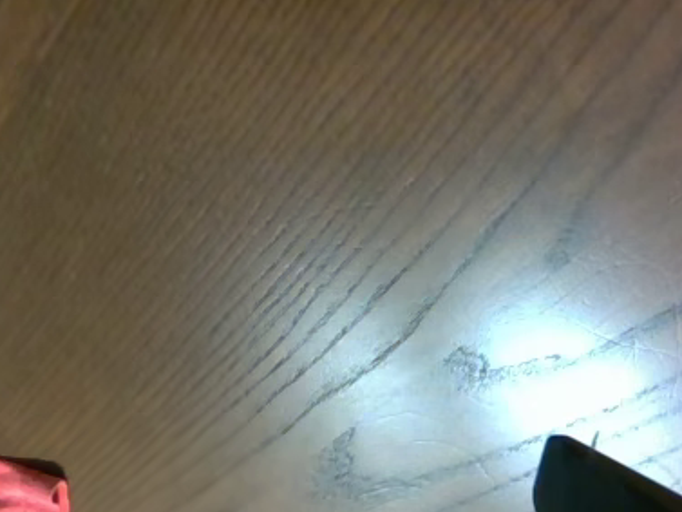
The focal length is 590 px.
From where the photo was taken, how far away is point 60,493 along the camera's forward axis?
10.23 inches

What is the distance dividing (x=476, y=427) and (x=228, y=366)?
0.099 m

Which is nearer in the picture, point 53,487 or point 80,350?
point 80,350

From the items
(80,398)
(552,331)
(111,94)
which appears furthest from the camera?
(80,398)

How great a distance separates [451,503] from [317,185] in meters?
0.146

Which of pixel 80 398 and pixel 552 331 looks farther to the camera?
pixel 80 398

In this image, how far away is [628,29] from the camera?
0.607 ft

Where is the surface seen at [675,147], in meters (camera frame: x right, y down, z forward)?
(0.099, -0.033, 0.197)

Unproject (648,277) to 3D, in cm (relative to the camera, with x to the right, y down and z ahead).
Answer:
(10.0, 0.7, 21.2)

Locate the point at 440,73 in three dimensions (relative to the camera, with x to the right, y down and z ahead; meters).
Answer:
(0.030, -0.056, 0.190)

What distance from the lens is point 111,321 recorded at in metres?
0.227

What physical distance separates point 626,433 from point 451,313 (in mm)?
81

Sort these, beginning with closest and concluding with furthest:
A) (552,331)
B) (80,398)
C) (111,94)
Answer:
(111,94), (552,331), (80,398)

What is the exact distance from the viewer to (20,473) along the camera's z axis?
0.258 meters

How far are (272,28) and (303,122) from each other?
0.031 meters

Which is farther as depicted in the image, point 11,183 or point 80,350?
point 80,350

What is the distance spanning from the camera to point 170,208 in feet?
0.684

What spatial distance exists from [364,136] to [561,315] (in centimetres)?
9.3

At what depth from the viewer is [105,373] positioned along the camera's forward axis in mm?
236

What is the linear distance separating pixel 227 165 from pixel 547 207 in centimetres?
10.7

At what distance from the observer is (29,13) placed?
0.185m

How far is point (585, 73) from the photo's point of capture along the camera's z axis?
18.9cm

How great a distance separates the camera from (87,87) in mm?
194
